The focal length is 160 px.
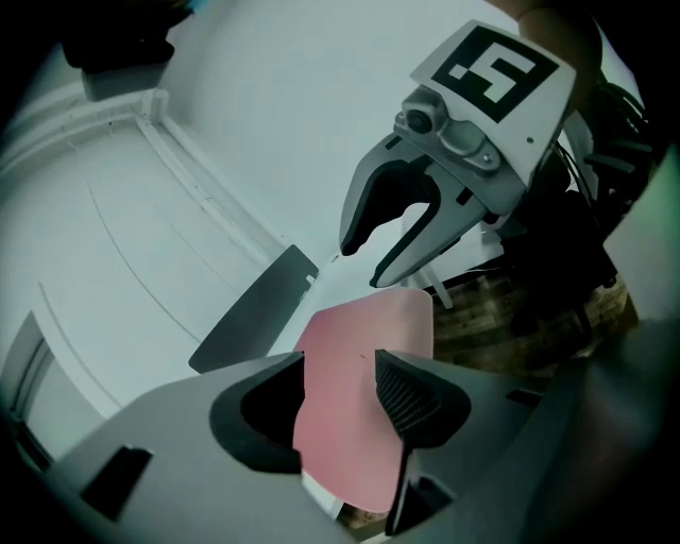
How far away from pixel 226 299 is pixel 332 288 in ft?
1.810

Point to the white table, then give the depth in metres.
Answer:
(330, 286), 0.746 metres

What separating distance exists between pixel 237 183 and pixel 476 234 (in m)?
1.656

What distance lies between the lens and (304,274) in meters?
0.955

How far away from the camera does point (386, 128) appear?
633 millimetres

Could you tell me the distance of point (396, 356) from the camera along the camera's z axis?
3.17 inches

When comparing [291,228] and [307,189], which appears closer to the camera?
[307,189]

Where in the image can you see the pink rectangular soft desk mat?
[372,324]

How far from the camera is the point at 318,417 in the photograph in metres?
0.250

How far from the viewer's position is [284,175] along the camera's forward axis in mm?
894

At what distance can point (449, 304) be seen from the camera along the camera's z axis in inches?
39.88

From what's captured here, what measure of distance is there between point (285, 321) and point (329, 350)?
17.94 inches

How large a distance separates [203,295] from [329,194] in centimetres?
88.3

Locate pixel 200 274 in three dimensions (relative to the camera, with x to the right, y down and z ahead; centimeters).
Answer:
(-70.9, -0.1, 66.3)

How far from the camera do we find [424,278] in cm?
115.4

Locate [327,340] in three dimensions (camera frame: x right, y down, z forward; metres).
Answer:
(-0.034, 0.185, 0.430)

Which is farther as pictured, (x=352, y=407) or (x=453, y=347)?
(x=453, y=347)

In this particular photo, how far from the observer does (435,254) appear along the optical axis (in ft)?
0.296

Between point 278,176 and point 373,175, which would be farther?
point 278,176
